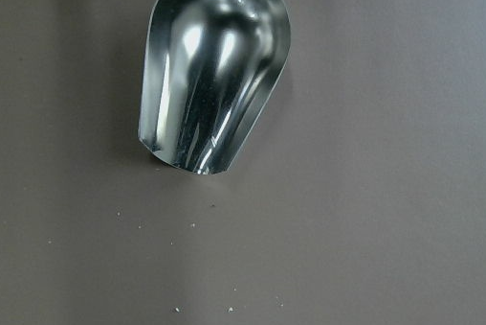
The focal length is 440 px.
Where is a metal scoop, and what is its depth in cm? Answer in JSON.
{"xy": [213, 69], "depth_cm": 31.5}
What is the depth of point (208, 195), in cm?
33.5
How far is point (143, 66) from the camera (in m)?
0.338
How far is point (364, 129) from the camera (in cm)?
34.1
